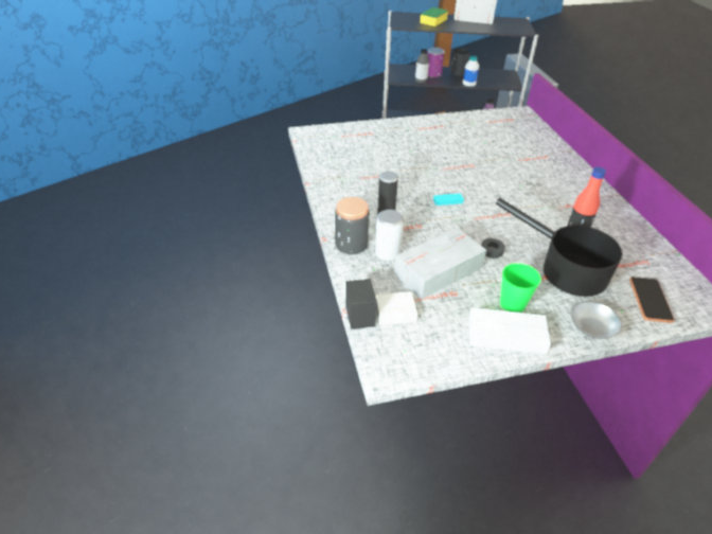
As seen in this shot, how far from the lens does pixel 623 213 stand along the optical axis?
1.570 meters

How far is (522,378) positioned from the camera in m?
2.066

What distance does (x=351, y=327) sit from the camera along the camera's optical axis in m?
1.216

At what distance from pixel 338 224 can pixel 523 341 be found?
1.739 ft

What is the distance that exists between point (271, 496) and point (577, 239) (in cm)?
121.6

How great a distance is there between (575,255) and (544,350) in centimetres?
37.0

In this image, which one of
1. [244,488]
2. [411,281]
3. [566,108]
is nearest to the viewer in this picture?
[411,281]

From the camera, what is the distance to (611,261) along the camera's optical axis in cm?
134.2

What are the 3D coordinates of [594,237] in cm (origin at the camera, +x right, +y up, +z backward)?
(61.8, 7.5, -137.2)

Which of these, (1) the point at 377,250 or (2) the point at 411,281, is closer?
(2) the point at 411,281

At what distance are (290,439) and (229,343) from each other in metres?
0.510

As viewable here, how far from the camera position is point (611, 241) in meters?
1.334

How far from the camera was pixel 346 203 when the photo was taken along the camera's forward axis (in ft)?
4.460

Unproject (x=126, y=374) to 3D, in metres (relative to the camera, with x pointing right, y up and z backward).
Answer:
(-0.874, -0.410, -2.060)

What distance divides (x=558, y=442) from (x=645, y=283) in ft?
2.566

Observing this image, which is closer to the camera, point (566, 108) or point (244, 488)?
point (244, 488)

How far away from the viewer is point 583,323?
1.240 metres

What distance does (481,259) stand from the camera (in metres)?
1.352

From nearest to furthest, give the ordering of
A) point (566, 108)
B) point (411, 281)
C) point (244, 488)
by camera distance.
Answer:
point (411, 281) → point (244, 488) → point (566, 108)

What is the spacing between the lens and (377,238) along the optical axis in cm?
136.9

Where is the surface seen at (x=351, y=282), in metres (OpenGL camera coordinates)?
(-0.010, -0.035, -1.214)

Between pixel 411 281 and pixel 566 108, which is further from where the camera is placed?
pixel 566 108

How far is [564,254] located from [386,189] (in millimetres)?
508
